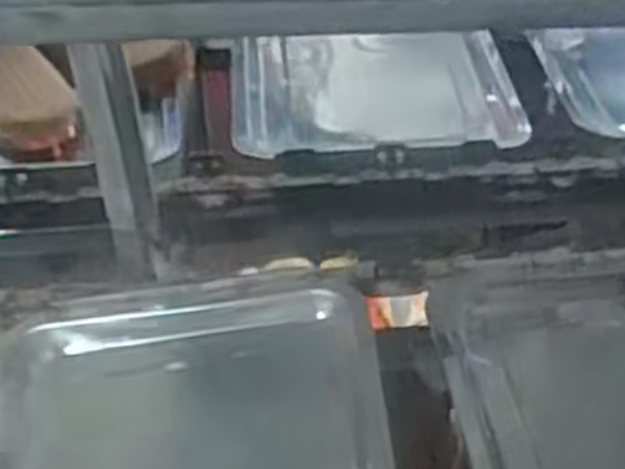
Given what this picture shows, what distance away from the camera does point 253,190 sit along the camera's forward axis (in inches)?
33.88

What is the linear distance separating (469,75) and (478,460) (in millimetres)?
537

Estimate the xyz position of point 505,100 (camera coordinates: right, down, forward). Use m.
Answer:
(0.192, -0.132, 0.978)

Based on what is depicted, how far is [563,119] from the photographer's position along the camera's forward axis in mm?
921

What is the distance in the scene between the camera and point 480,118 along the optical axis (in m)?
0.978

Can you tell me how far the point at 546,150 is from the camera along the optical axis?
2.869ft

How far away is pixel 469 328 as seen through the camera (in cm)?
72.1

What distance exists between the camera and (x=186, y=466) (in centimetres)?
65.7

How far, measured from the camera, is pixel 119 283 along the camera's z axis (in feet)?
2.529

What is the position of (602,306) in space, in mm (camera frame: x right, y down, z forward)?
(223, 55, 736)

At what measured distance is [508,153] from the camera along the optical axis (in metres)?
0.875

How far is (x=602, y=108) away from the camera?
97.4 cm

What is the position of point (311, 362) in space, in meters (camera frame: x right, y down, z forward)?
(0.000, 0.090, 0.691)
